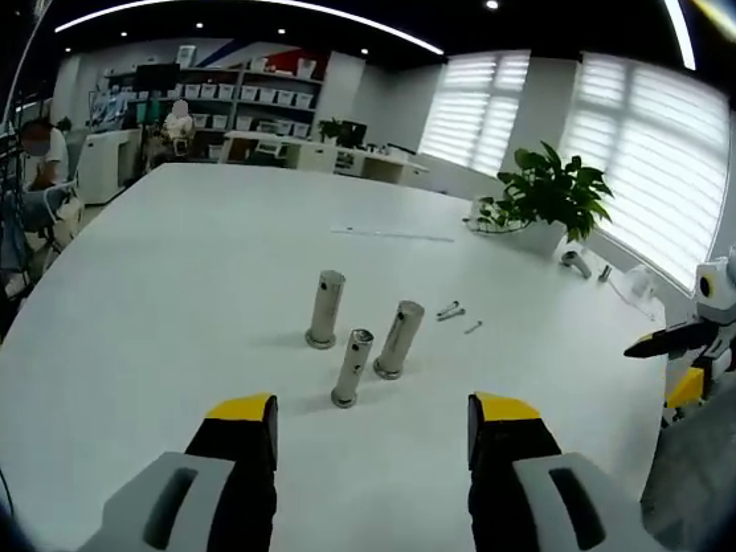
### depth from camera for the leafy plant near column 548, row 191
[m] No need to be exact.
Around 0.70 metres

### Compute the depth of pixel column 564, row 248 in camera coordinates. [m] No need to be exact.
Around 1.09 metres

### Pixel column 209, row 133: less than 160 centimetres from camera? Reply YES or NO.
NO

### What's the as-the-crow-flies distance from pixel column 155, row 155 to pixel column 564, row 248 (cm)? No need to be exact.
Around 424 centimetres

